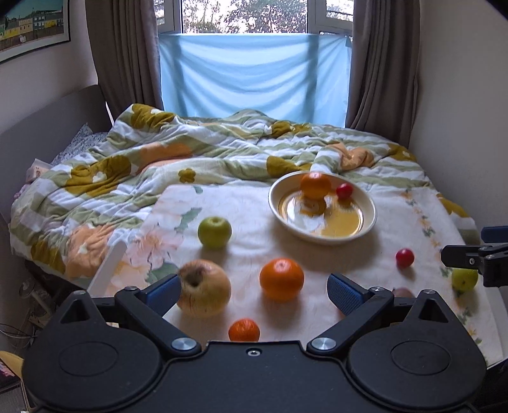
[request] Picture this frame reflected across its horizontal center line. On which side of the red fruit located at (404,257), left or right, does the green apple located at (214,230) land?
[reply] Left
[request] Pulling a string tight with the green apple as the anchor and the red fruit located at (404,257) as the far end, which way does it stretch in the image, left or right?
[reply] Right
